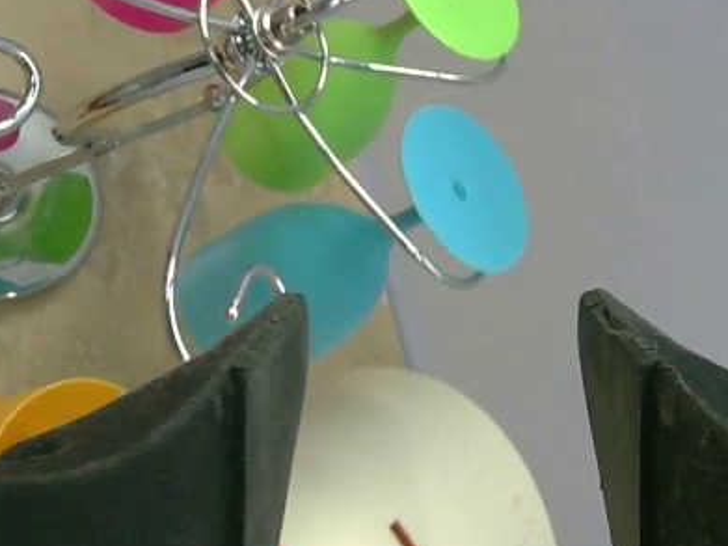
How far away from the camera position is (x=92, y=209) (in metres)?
0.538

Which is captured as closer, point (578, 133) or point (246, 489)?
point (246, 489)

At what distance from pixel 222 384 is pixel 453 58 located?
589 millimetres

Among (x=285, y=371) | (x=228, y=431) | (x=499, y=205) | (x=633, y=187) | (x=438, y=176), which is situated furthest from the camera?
(x=633, y=187)

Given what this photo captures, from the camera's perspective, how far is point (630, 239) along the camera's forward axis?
0.568m

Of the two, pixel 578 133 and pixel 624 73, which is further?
pixel 578 133

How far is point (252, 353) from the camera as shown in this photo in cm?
11.5

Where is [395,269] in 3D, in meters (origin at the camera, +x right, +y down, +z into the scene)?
(0.033, -0.004, 0.746)

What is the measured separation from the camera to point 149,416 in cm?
9.2

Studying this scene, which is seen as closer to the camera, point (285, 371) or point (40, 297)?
point (285, 371)

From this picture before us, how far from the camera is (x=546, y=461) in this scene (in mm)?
674

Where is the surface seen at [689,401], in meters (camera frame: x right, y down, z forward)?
(0.040, 0.016, 0.086)

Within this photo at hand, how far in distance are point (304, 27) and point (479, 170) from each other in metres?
0.103

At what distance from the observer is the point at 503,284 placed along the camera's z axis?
663mm

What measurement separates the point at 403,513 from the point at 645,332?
1.005 ft

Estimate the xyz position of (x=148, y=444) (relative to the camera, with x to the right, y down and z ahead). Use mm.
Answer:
(-23, 18, 81)

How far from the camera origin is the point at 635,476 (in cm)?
10.8

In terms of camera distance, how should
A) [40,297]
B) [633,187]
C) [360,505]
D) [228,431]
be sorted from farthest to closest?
[633,187], [40,297], [360,505], [228,431]

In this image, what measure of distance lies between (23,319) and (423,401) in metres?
0.271

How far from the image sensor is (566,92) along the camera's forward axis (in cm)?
57.7

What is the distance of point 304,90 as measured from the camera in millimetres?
364

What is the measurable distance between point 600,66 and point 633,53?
0.095 feet

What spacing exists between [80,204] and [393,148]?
298 mm
